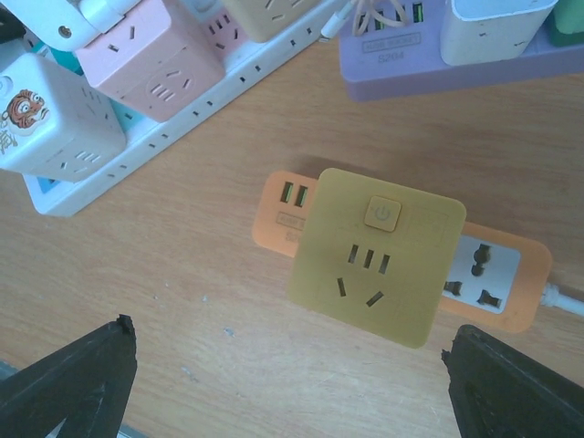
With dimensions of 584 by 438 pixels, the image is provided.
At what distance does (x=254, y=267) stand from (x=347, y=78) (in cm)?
13.8

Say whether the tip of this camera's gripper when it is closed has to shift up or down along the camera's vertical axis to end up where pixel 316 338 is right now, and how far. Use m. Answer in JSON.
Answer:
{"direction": "down", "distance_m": 0.046}

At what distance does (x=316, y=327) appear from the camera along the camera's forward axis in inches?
9.26

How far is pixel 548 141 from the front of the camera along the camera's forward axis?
0.206 meters

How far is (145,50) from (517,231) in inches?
9.04

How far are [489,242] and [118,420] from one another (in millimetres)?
178

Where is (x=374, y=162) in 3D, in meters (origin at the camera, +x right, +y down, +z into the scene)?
(0.055, -0.035, 0.233)

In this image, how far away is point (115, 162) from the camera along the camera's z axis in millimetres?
260

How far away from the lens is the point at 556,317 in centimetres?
19.8

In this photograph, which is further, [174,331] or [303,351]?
[174,331]

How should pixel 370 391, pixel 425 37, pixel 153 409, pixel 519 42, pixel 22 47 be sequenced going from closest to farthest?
pixel 519 42
pixel 425 37
pixel 370 391
pixel 153 409
pixel 22 47

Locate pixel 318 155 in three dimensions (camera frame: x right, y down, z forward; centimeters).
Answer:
(1.9, -4.1, 24.5)

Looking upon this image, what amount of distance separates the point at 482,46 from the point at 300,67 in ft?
0.391

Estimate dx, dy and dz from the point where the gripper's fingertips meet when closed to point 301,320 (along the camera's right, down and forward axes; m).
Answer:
(0.007, 0.035, 0.143)

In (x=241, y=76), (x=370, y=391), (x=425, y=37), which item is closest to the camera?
(x=425, y=37)

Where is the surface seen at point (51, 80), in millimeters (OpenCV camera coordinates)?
(-140, -80, 208)

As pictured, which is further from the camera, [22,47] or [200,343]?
[22,47]

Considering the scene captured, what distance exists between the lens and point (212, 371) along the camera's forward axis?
254mm

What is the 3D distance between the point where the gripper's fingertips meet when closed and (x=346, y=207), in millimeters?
66

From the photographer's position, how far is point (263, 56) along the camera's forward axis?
0.236 m

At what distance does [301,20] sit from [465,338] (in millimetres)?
209

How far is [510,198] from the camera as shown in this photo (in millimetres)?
209

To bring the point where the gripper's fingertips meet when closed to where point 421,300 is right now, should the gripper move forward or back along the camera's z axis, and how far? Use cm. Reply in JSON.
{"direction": "forward", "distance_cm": 3.9}

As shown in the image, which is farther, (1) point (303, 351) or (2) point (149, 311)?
(2) point (149, 311)

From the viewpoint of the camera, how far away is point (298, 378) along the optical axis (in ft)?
0.774

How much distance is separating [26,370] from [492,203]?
22.6 cm

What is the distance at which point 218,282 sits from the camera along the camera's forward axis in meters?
0.258
